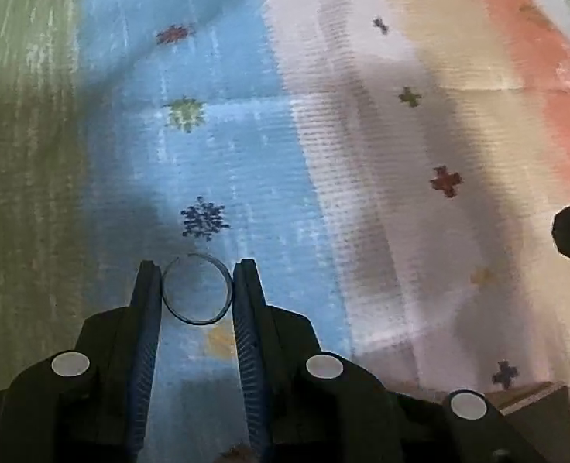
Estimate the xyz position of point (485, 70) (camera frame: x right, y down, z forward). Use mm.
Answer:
(152, -110, 315)

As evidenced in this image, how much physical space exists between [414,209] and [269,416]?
0.652 ft

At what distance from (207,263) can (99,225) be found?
0.055 m

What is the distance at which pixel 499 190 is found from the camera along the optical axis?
0.277 meters

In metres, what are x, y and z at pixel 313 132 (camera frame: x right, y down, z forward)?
(0.016, -0.054, 0.259)

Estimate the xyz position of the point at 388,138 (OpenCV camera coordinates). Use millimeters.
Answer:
(61, -52, 268)

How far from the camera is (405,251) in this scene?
0.246 m

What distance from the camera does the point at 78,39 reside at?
0.245 meters

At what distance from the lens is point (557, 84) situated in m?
0.338

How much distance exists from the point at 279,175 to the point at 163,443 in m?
0.142

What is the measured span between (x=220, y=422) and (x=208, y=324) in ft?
0.148

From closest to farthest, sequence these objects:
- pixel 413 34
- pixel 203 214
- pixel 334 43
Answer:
1. pixel 203 214
2. pixel 334 43
3. pixel 413 34

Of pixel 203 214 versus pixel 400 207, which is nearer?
pixel 203 214

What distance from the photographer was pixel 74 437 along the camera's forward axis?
6.4cm

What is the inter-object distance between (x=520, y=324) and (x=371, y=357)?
3.81 inches

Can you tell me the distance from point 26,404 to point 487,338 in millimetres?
234

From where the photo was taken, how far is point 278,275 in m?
0.227

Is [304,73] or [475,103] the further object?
[475,103]

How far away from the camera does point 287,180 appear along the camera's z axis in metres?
0.245

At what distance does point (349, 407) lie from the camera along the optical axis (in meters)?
0.073

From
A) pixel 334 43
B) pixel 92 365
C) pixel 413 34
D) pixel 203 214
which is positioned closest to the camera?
pixel 92 365

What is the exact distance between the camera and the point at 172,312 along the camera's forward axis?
208 millimetres

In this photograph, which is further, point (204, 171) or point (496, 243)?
point (496, 243)
